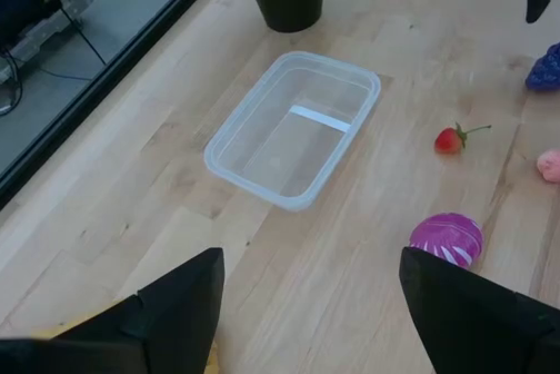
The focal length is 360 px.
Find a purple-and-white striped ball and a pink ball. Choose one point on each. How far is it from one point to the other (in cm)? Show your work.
Purple-and-white striped ball: at (447, 234), depth ~ 28.1 cm
Pink ball: at (558, 160), depth ~ 31.7 cm
Offset in the image plane ~ 13.2 cm
Depth offset = 31.7 - 28.1 = 3.6 cm
Straight-line distance = sqrt(offset in the image plane**2 + depth offset**2) = sqrt(13.2**2 + 3.6**2) = 13.7 cm
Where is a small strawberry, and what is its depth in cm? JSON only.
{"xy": [451, 139], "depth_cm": 35.4}
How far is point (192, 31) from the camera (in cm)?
53.6
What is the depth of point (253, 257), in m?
0.347
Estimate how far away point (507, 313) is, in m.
0.066
